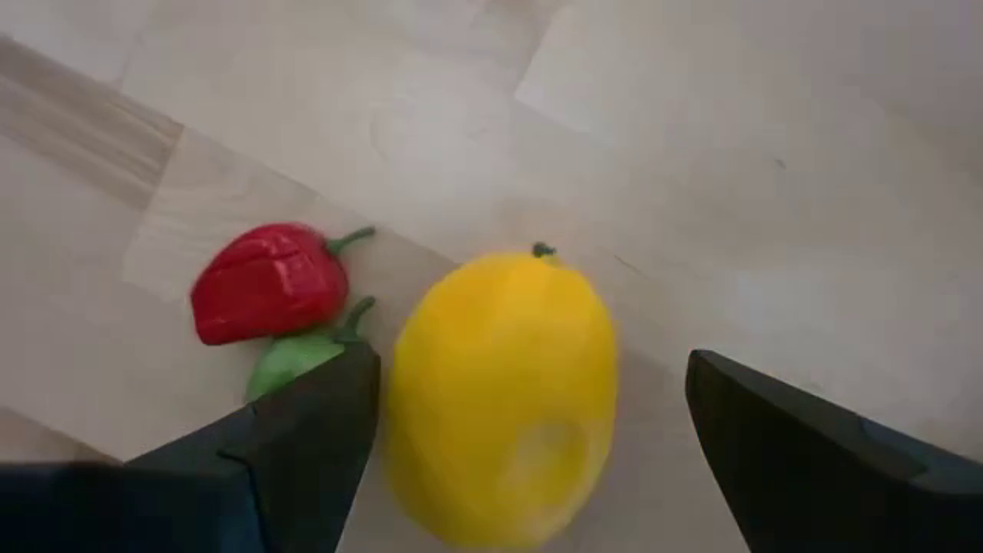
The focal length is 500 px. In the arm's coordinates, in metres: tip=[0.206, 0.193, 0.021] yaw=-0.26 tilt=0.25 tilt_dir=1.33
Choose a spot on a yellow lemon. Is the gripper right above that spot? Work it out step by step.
Yellow lemon: pixel (499, 390)
Spot straight below the gripper: (543, 364)
Offset right in the picture ~ -0.010 m
Offset up in the picture ~ -0.003 m
Picture right, in the arm's axes = (cos(yaw), sin(yaw)) = (cos(-0.26), sin(-0.26)) = (0.966, -0.257)
Picture up, in the arm's axes = (-sin(yaw), cos(yaw)) = (0.257, 0.966)
Move = offset right * picture right + offset up * picture up = -0.010 * (0.966, -0.257) + (-0.003) * (0.257, 0.966) = (-0.010, 0.000) m
New position = tip + move = (0.206, 0.193) + (-0.010, 0.000) = (0.196, 0.193) m
Distance to move = sqrt((-0.010)**2 + 0.000**2) = 0.010 m
Lined up (within 0.02 m)? 0.010 < 0.02, so yes
